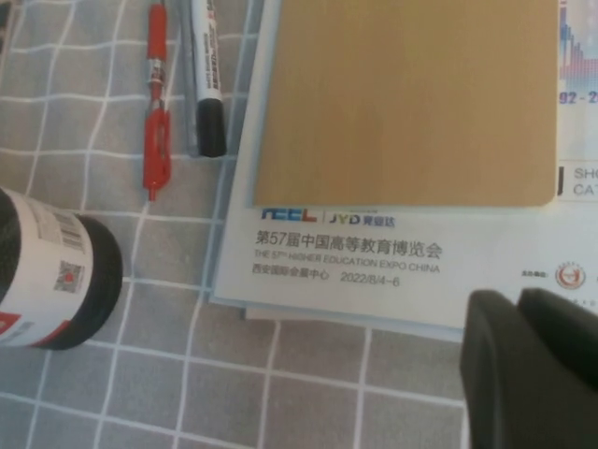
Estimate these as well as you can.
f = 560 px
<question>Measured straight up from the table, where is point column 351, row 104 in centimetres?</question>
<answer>It's 2.4 centimetres up.</answer>
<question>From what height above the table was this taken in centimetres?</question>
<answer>It's 27.4 centimetres up.</answer>
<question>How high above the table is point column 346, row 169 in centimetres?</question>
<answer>Its height is 2.4 centimetres.</answer>
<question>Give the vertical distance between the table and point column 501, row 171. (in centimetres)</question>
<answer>Its height is 2.4 centimetres.</answer>
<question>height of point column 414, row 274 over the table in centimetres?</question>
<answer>It's 1.6 centimetres up.</answer>
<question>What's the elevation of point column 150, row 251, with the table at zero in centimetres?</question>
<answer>It's 0.0 centimetres up.</answer>
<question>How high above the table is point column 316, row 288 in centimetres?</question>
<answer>Its height is 1.6 centimetres.</answer>
